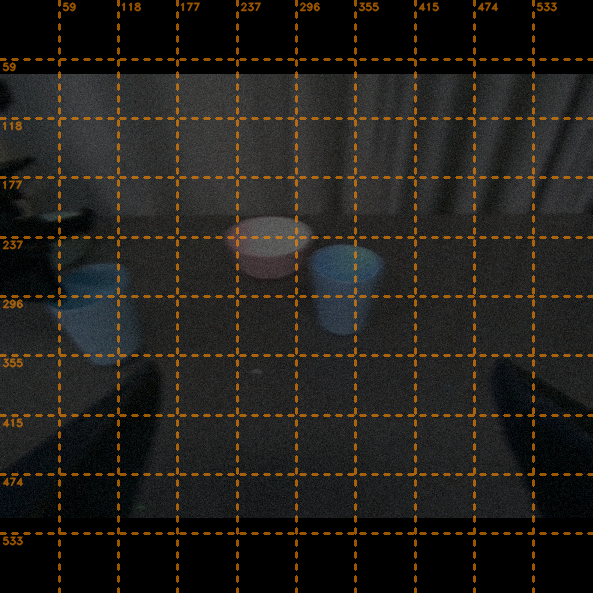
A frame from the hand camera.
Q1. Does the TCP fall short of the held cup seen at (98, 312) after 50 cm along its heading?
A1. No

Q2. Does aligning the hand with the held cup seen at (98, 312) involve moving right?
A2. No

